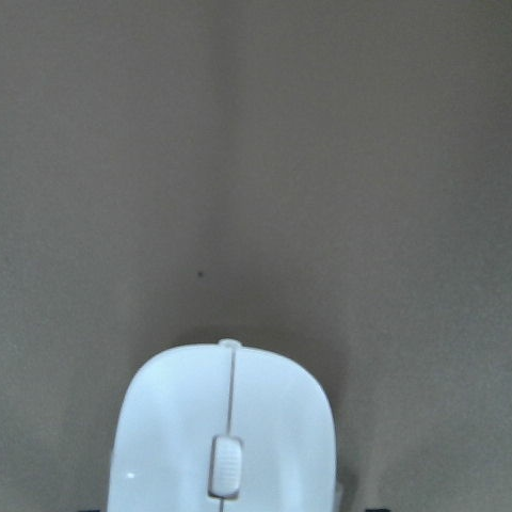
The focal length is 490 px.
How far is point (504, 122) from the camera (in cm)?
13.0
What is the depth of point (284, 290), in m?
0.14
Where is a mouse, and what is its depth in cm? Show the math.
Position in the image: (227, 427)
Edge pixels: (117, 425), (333, 425)
Apparent span = 333 - 117 = 216 px
True span: about 6.0 cm
Depth = focal length * true span / apparent span = 490 * 6.0 / 216 = 13.6 cm
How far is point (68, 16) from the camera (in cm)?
12.7
